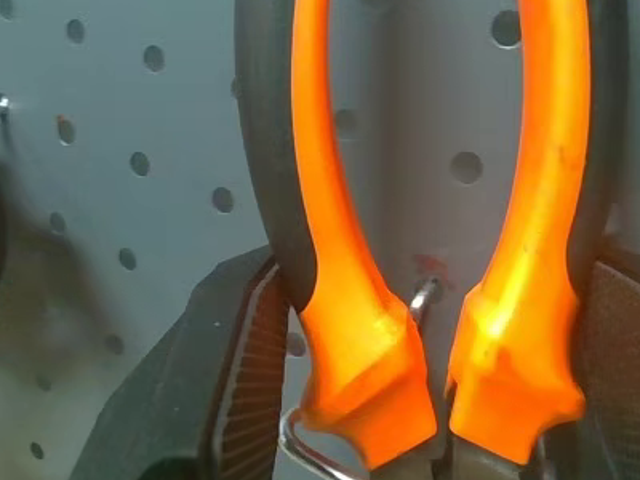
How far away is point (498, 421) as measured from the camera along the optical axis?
0.09 metres

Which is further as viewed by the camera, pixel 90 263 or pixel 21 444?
pixel 21 444

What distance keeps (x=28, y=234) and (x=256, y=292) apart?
0.10m

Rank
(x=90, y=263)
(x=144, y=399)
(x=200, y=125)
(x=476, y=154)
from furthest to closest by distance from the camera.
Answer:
1. (x=90, y=263)
2. (x=200, y=125)
3. (x=476, y=154)
4. (x=144, y=399)

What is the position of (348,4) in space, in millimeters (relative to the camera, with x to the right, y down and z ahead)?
(5, -41, 107)

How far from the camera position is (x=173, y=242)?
13.7 centimetres

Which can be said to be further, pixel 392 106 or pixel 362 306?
pixel 392 106

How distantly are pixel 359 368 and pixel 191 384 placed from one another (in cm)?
2.8

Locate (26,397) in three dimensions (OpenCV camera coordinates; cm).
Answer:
(-8.0, 4.3, 18.0)

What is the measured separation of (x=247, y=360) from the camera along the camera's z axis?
76mm

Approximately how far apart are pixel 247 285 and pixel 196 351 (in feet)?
0.05

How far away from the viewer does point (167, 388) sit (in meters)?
0.07

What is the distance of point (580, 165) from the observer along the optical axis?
0.08 m

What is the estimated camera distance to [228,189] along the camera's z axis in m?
0.13

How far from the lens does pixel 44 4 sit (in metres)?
0.14

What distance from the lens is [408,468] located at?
9.7 centimetres

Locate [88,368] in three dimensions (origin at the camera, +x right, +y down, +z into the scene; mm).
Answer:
(-57, 32, 163)

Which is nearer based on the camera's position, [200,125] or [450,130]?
[450,130]

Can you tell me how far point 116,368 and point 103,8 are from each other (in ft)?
0.28

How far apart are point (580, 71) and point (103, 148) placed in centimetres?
10.2

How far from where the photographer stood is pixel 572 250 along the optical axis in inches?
3.30

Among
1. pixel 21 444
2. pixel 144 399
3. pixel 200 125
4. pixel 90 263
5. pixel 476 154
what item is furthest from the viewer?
pixel 21 444
